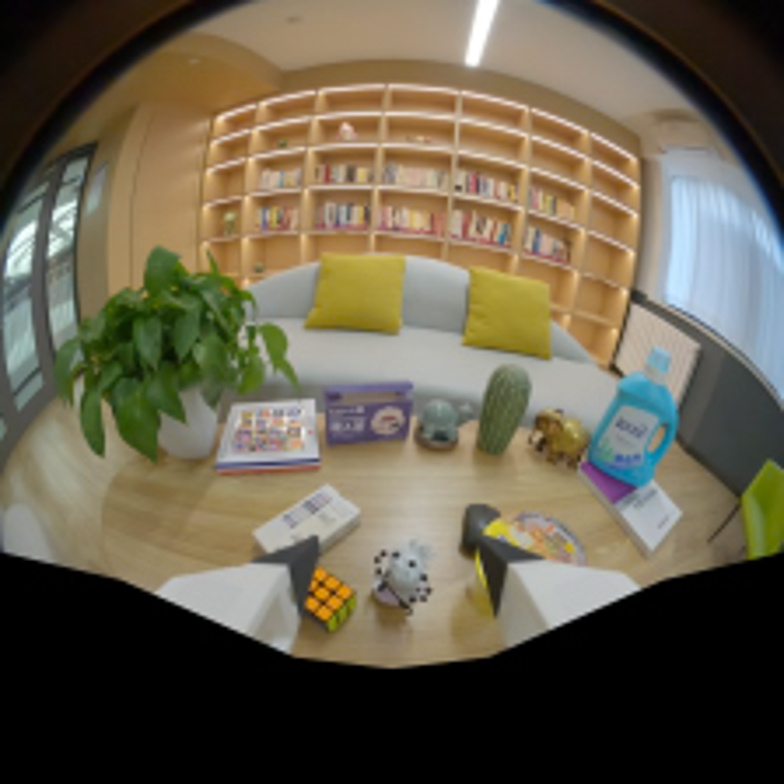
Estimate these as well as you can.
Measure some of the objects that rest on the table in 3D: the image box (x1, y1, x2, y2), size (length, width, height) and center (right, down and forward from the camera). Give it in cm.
- cow figurine: [374, 539, 434, 616], [6.8, 6.2, 10.2], [1.4, 21.1, 29.7] cm

